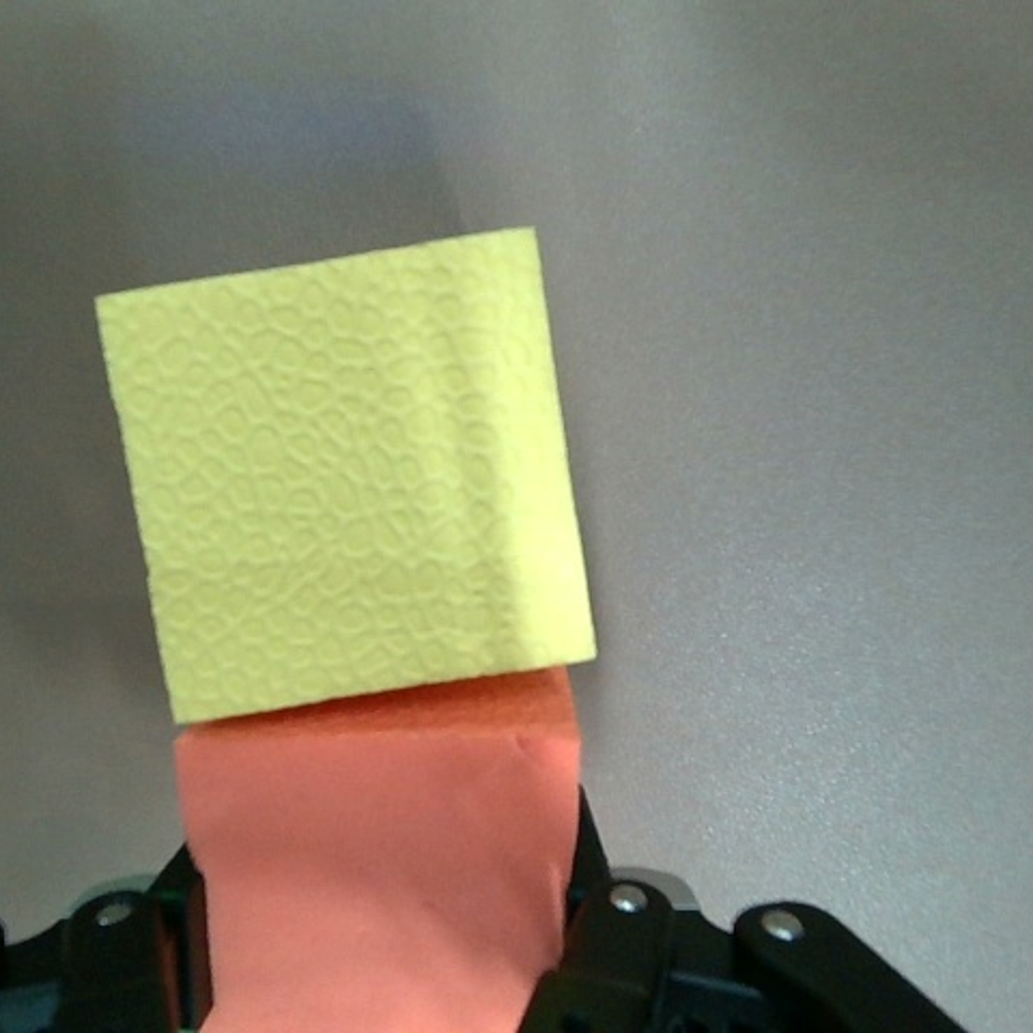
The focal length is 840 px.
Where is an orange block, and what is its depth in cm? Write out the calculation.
Pixel: (381, 840)
Edges: (207, 884), (573, 845)
Apparent span = √((573 - 207)² + (884 - 845)²) = 368 px
Real span ≈ 5.3 cm
Distance from the camera = focal length × real span / apparent span = 840 × 5.3 / 368 = 12.1 cm
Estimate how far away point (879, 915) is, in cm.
17.6
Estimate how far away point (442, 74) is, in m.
0.170
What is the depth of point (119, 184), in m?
0.178
